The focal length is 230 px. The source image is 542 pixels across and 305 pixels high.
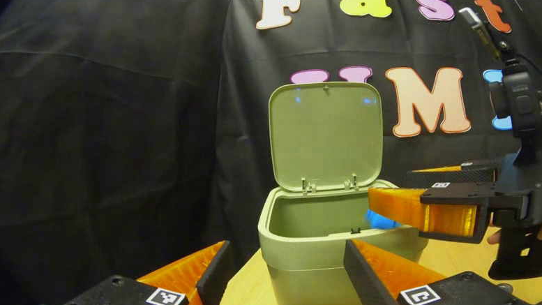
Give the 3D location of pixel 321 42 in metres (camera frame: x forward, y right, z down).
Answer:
(0.760, 0.192, -0.493)

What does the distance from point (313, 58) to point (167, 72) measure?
54.3cm

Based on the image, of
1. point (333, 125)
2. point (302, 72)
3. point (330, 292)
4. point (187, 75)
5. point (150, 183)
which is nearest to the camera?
point (330, 292)

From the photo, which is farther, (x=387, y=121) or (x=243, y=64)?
(x=243, y=64)

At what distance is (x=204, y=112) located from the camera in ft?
2.717

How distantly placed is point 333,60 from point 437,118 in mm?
477

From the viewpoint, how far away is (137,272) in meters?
0.475

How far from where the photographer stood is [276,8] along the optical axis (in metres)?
0.798

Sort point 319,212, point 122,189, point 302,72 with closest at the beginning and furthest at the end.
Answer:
point 319,212, point 122,189, point 302,72

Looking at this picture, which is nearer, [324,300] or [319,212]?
[324,300]

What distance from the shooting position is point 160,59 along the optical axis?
0.565 m

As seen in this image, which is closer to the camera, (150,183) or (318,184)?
(318,184)

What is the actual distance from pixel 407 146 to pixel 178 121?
82.5 cm

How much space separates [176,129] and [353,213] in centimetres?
59.5

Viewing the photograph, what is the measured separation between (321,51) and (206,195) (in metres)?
0.797

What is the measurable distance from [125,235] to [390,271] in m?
0.628

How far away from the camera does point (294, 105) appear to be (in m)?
0.342

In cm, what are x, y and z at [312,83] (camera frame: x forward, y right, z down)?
(32.5, 6.4, -12.3)

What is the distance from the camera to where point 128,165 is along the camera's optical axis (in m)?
0.503

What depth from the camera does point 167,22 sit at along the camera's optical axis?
1.793 ft

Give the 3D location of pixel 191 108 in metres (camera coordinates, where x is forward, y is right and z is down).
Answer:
(0.749, -0.290, -0.177)

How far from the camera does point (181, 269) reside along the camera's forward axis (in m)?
0.097

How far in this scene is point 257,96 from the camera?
0.893 metres
